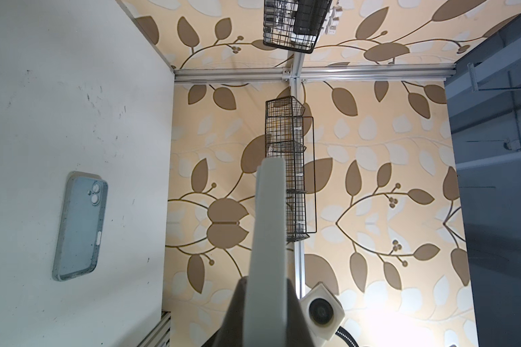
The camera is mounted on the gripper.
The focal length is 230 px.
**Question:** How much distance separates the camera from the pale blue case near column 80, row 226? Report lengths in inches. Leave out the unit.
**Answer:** 14.6

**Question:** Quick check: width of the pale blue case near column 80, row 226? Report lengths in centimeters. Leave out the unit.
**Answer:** 7.5

